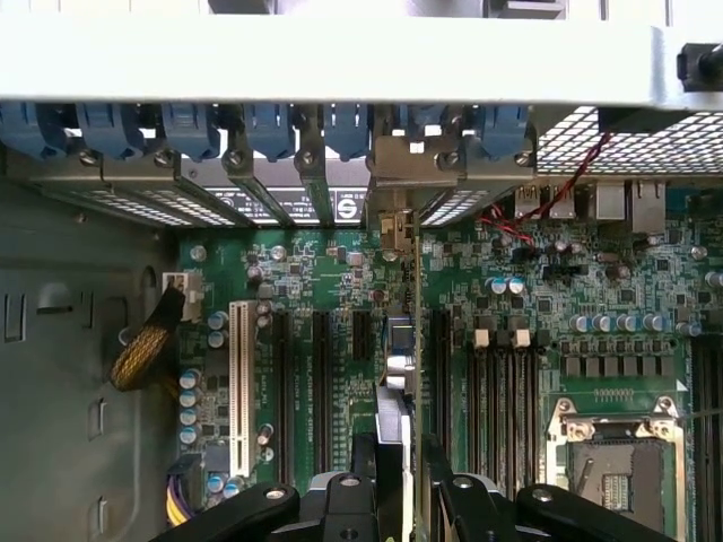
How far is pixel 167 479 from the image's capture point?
20.4cm

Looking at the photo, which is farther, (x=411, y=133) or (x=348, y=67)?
(x=411, y=133)

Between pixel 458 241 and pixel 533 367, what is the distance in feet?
0.256

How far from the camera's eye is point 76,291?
15.7 centimetres

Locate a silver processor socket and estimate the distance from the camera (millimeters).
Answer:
(616, 451), 235 millimeters

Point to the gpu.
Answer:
(395, 363)

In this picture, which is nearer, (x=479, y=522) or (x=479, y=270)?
(x=479, y=522)

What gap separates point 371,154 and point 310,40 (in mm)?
46

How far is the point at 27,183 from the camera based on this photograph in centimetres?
12.6

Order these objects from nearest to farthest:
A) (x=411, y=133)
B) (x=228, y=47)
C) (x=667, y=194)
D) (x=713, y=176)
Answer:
(x=228, y=47) < (x=411, y=133) < (x=713, y=176) < (x=667, y=194)

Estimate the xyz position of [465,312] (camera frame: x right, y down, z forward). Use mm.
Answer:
(56, 19, 237)

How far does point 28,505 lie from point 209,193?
0.110 m

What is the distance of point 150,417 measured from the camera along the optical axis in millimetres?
212

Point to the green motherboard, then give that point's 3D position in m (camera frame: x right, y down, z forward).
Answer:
(339, 282), at (-0.011, 0.003, 0.235)

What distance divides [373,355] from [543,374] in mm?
92

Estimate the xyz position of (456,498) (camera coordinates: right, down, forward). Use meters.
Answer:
(0.021, 0.049, 0.098)

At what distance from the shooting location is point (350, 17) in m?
0.083

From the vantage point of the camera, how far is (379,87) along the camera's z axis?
3.28 inches

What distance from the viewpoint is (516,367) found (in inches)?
9.20

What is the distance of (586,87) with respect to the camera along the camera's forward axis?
8.5 cm
